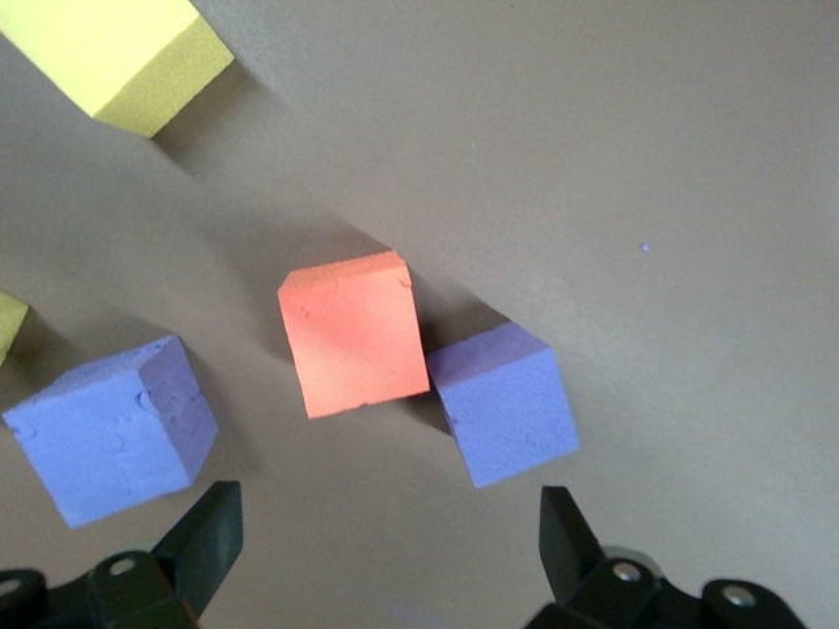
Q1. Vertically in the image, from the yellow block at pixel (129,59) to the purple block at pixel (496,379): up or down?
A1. down

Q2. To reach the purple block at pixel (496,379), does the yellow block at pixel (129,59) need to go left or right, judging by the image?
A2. right

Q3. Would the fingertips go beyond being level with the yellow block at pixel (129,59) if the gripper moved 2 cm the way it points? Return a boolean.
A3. false

